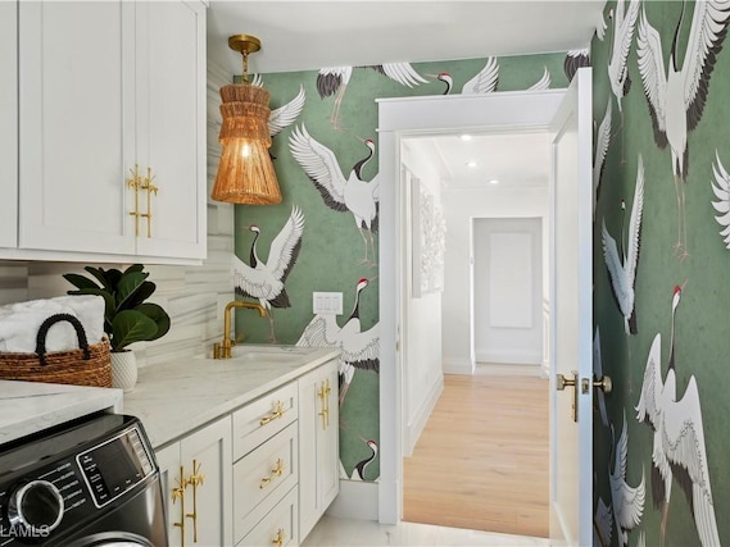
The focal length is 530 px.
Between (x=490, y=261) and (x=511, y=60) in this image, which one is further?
(x=490, y=261)

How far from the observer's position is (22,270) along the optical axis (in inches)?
63.8

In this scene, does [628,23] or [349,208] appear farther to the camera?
[349,208]

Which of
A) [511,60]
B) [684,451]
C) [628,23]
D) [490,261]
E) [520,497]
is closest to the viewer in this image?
[684,451]

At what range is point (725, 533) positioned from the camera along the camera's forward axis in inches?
42.4

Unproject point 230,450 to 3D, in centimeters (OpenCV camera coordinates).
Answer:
(-42, 55, 165)

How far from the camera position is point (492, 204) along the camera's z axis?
22.2ft

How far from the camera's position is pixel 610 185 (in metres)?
2.04

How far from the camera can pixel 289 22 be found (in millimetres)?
2270

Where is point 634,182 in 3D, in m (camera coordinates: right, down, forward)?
(0.89, -0.30, 1.72)

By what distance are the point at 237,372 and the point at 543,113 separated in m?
1.86

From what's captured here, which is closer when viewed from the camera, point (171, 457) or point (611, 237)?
point (171, 457)

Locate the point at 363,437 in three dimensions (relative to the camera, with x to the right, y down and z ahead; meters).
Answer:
(-0.01, 0.86, 2.78)

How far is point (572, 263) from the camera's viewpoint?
1.91 m

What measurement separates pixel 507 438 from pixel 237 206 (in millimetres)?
2762

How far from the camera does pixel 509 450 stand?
389 cm

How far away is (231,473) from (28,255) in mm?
864

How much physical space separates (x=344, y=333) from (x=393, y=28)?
1.49m

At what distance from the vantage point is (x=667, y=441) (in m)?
1.39

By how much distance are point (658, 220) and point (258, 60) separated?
2063 millimetres

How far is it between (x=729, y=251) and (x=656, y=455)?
693mm

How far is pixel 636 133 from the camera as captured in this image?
1680mm

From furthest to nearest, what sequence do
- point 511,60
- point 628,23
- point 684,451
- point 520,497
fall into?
point 520,497 → point 511,60 → point 628,23 → point 684,451
